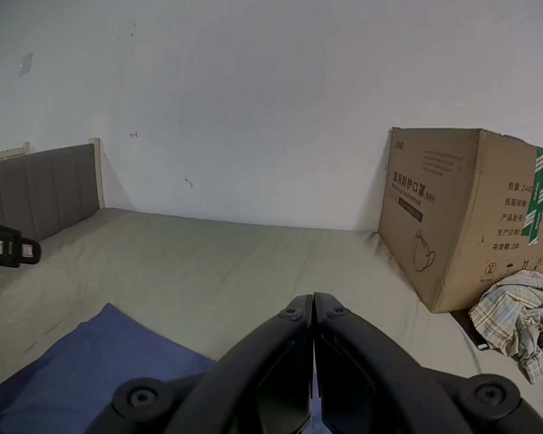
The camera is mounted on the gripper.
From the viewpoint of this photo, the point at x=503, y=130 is 81.6cm away.
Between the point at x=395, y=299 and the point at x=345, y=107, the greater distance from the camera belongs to the point at x=345, y=107.
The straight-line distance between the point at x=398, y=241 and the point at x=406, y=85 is 69.6cm.
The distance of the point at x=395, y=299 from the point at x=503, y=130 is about 110.0cm.
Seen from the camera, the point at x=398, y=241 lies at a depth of 84.4cm.
